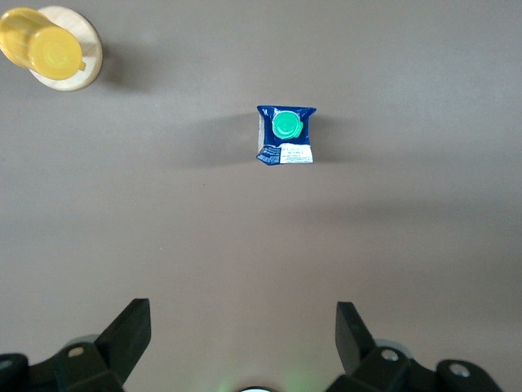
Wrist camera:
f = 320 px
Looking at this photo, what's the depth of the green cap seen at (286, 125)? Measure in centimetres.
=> approx. 36.9 cm
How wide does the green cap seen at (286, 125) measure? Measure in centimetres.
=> approx. 3.5 cm
